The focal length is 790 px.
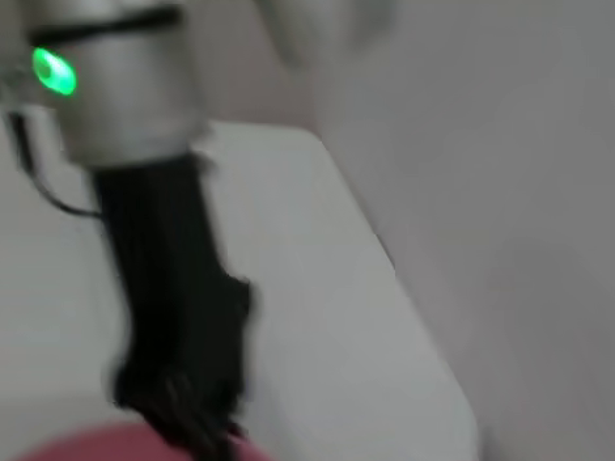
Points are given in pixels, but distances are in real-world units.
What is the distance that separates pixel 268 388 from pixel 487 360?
179 millimetres

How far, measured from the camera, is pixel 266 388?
566 millimetres

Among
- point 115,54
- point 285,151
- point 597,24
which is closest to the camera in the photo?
point 115,54

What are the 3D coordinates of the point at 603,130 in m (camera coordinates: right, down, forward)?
(0.193, -0.065, 0.514)

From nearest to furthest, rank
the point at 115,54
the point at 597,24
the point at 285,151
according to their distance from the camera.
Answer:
1. the point at 115,54
2. the point at 597,24
3. the point at 285,151

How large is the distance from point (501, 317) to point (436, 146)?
15.4 centimetres

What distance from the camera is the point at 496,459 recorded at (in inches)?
24.17

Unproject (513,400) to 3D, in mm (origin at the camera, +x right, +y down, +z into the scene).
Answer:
(156, 128, 601)

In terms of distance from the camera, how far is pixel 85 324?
1.853ft

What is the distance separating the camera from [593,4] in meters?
0.510

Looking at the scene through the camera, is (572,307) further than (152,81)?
Yes

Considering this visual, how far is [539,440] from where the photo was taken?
580mm

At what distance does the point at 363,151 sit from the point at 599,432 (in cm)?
33.9

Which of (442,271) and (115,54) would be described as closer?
(115,54)

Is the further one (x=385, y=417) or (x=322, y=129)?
(x=322, y=129)

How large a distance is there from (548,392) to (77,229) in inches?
14.94

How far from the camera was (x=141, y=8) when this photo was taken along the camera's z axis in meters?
0.296

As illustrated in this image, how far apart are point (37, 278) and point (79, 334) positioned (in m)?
0.060

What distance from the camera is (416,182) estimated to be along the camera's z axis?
0.692 m

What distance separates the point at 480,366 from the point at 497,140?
0.586 ft

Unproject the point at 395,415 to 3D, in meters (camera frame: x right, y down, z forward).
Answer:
(0.065, 0.135, 0.582)

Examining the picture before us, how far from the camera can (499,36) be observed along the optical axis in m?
0.587

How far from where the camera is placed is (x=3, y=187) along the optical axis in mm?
647
